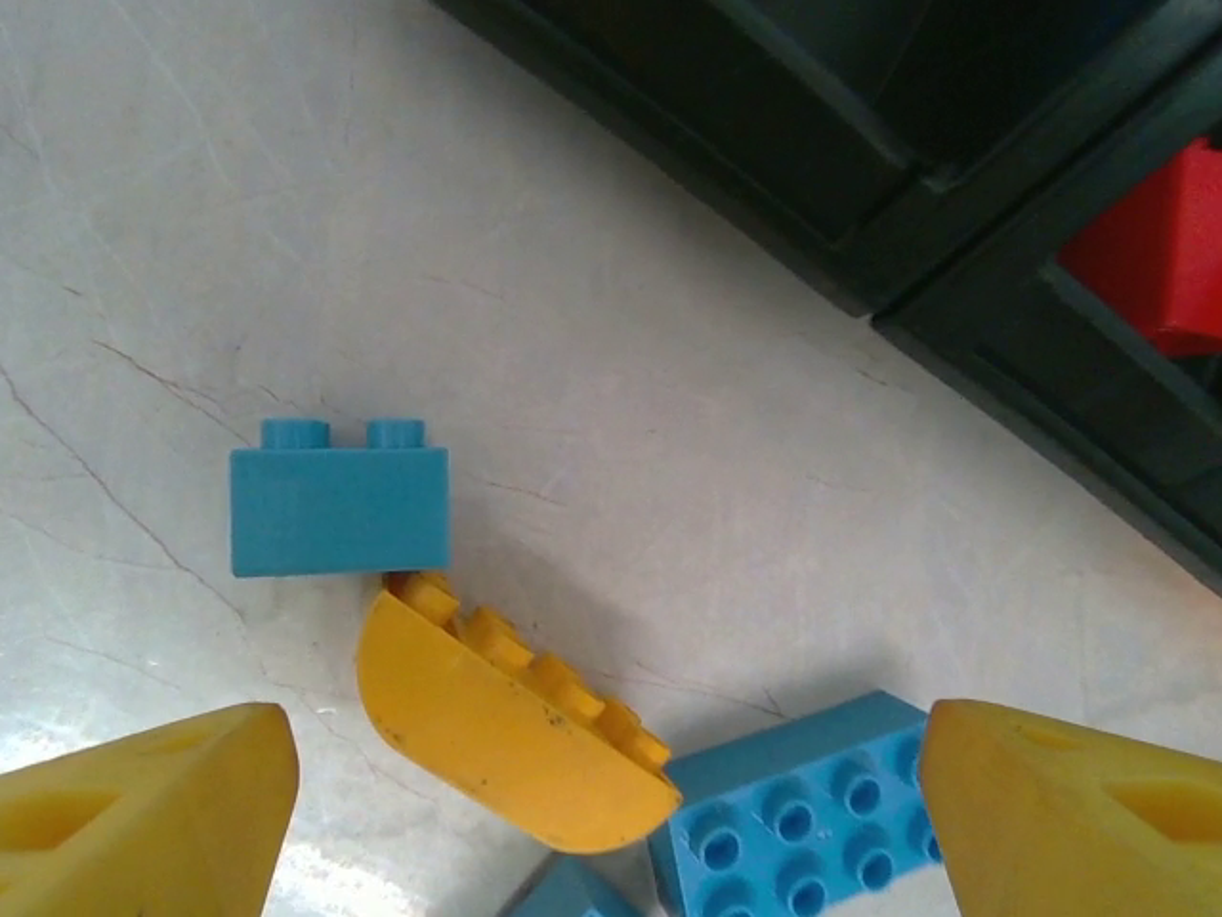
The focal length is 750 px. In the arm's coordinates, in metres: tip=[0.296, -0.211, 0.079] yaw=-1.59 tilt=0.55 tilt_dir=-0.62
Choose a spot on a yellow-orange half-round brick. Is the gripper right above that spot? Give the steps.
Yellow-orange half-round brick: pixel (506, 736)
Where the gripper would land: (539, 673)
Error right in the image ≈ -0.006 m
Error up in the image ≈ -0.010 m
Image right, in the arm's axes = (cos(yaw), sin(yaw)) = (cos(-1.59), sin(-1.59)) = (-0.019, -1.000)
Image up, in the arm's axes = (-sin(yaw), cos(yaw)) = (1.000, -0.019)
Move = error right × image right + error up × image up = -0.006 × (-0.019, -1.000) + (-0.010) × (1.000, -0.019) = (-0.010, 0.006) m
Goal = tip + move = (0.296, -0.211) + (-0.010, 0.006) = (0.286, -0.205) m
Length of the move = √((-0.010)² + 0.006²) = 0.012 m
Lined up (within 0.02 m)? 0.012 < 0.02, so yes
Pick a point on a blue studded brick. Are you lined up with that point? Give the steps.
Blue studded brick: pixel (340, 509)
Where the gripper would land: (539, 673)
Error right in the image ≈ -0.031 m
Error up in the image ≈ 0.027 m
Image right, in the arm's axes = (cos(yaw), sin(yaw)) = (cos(-1.59), sin(-1.59)) = (-0.019, -1.000)
Image up, in the arm's axes = (-sin(yaw), cos(yaw)) = (1.000, -0.019)
Move = error right × image right + error up × image up = -0.031 × (-0.019, -1.000) + 0.027 × (1.000, -0.019) = (0.028, 0.030) m
Goal = tip + move = (0.296, -0.211) + (0.028, 0.030) = (0.324, -0.181) m
Length of the move = √(0.028² + 0.030²) = 0.041 m
Lined up (within 0.02 m)? 0.041 ≥ 0.02, so no
